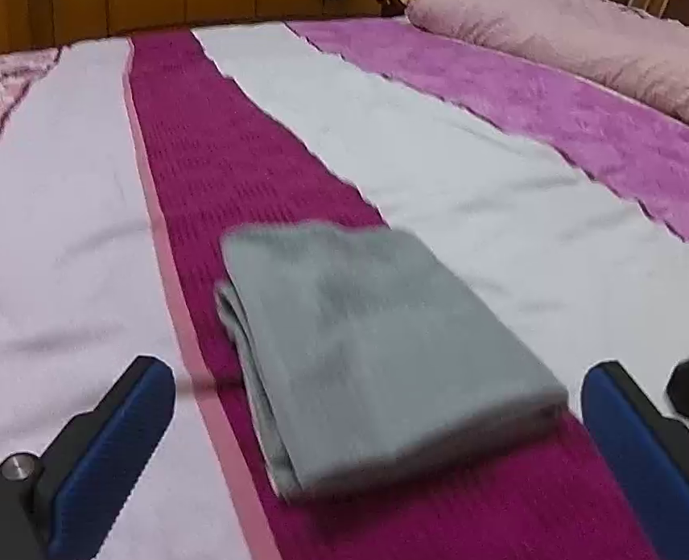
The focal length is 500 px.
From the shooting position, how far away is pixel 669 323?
322 millimetres

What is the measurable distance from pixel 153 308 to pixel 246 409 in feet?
0.349

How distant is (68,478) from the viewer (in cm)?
7.1

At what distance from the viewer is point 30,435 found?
21.8cm

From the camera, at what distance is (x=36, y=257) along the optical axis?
337 mm

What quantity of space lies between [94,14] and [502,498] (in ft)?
9.091

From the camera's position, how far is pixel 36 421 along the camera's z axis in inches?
8.92

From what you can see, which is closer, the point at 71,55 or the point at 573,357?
the point at 573,357

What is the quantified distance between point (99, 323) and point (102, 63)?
822 mm

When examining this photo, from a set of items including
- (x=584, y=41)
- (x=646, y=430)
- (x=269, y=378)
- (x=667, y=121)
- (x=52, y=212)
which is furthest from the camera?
(x=584, y=41)

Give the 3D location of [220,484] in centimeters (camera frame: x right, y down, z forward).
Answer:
(-5.9, 9.9, 21.7)

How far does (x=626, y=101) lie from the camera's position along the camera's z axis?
0.788 metres

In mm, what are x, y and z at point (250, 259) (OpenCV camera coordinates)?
(-59, -12, 305)

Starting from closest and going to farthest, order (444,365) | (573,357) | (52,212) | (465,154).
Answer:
(444,365) < (573,357) < (52,212) < (465,154)

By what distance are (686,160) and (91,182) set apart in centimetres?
78.9

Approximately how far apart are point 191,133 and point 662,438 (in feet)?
1.906

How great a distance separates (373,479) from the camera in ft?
0.658

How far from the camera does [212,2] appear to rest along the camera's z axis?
2.228 m

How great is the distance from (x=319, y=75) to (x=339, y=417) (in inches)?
28.82

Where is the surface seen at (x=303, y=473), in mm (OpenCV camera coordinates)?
(-17, 78, 187)

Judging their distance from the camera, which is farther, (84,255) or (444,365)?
(84,255)

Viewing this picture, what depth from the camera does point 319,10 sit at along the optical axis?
97.81 inches

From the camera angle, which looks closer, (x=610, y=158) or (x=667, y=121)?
(x=610, y=158)
